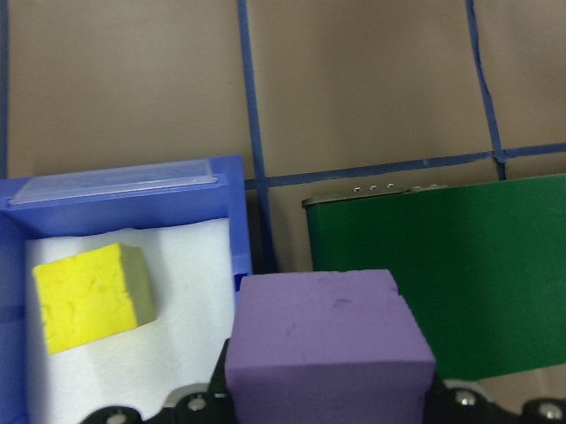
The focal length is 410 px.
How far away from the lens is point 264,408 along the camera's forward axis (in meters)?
0.122

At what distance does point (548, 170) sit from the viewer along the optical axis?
16.27 inches

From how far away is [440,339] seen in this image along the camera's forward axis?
0.306m

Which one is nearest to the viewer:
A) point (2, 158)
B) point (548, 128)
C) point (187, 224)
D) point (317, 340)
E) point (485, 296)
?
point (317, 340)

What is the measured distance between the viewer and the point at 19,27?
0.408 metres

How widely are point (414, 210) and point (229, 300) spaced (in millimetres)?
167

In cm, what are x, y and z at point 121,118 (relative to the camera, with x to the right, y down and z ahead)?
(-16.0, -9.1, 39.8)

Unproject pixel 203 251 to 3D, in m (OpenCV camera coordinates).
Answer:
(-0.070, 0.033, 0.346)

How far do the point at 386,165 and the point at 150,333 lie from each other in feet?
0.867

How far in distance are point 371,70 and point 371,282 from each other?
32.2 centimetres

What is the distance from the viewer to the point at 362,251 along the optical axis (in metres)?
0.315

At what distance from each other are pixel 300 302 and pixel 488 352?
231mm

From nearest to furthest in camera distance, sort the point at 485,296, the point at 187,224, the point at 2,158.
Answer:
the point at 485,296 < the point at 187,224 < the point at 2,158

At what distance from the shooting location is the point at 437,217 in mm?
324

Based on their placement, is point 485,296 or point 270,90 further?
point 270,90

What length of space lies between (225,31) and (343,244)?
0.258 meters

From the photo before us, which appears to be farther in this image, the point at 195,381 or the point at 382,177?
the point at 382,177

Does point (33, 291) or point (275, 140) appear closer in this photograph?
point (33, 291)

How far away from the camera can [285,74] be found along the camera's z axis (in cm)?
41.5

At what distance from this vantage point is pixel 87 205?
318 mm

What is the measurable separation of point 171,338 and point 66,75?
0.277 metres

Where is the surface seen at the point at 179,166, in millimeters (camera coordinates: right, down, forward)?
(-88, -38, 338)

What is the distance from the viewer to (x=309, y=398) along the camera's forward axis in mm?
120
